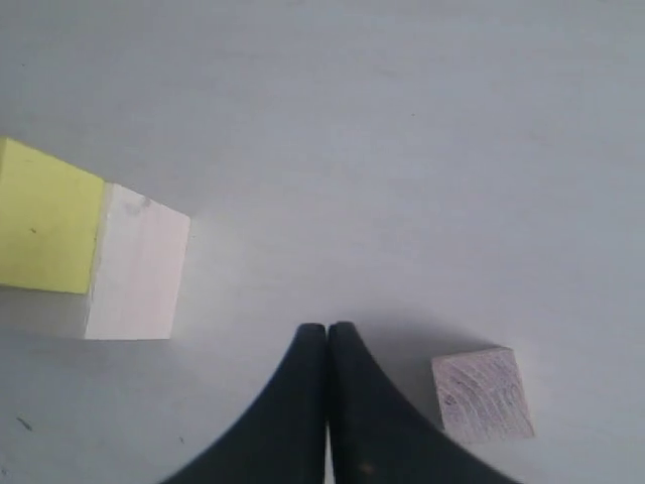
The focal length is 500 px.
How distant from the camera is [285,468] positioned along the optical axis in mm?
63

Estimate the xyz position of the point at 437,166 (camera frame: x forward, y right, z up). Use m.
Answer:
(0.296, 0.070, 0.033)

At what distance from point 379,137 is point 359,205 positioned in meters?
0.04

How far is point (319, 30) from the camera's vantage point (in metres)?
0.34

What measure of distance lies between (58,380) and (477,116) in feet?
1.03

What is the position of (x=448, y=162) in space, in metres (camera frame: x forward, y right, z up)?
(0.295, 0.076, 0.035)

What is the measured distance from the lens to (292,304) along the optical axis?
30.0 centimetres

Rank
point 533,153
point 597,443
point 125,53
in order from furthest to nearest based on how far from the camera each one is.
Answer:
point 125,53 > point 533,153 > point 597,443

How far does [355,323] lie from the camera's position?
288 millimetres

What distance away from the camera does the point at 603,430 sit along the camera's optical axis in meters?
0.25

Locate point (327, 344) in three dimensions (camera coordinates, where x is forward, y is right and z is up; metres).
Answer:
(0.104, 0.001, -0.025)

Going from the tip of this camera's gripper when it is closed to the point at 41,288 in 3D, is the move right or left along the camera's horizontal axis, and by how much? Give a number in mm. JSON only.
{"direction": "left", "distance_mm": 123}

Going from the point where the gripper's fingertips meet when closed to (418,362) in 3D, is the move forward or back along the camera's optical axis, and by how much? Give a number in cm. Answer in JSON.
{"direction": "forward", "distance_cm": 15.5}

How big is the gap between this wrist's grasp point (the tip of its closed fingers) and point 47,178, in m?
0.17

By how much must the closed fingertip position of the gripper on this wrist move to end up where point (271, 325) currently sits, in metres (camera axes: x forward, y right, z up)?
(0.181, -0.031, -0.028)

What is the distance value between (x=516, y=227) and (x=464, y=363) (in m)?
0.09

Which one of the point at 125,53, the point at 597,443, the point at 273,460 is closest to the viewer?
the point at 273,460

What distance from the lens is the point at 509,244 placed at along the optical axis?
0.28m

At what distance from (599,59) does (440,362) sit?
19.6 centimetres

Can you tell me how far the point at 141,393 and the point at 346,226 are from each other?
165 millimetres

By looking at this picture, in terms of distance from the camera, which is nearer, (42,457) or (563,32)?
(563,32)

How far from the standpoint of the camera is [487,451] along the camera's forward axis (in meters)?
0.26

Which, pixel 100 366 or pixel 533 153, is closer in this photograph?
pixel 533 153

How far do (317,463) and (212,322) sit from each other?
10.00 inches

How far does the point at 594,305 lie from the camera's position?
0.26 metres

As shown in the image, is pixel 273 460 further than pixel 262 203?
No

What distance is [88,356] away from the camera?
0.33 meters
